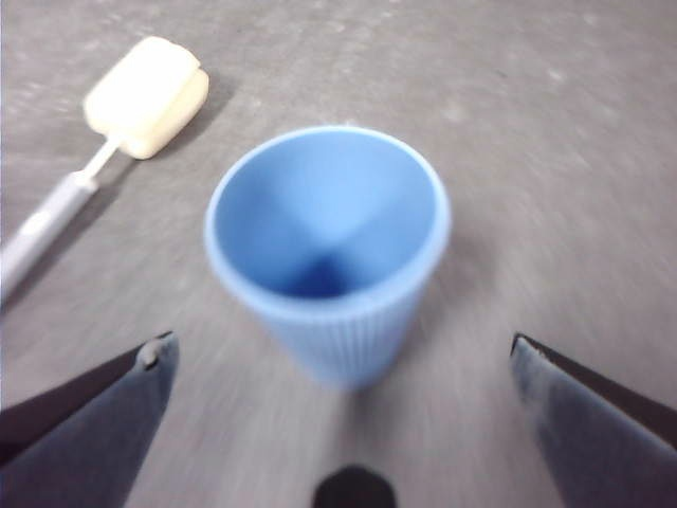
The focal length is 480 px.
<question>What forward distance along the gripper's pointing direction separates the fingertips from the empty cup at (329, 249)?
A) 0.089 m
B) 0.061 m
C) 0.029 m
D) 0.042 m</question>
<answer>A) 0.089 m</answer>
